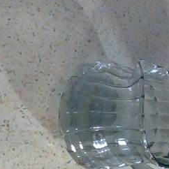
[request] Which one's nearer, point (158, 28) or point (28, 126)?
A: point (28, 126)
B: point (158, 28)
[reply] A
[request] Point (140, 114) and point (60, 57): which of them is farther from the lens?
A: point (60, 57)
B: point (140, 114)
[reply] A
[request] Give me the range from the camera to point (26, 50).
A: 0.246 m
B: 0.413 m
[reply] A
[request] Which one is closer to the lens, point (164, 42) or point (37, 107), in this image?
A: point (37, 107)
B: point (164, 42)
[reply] A
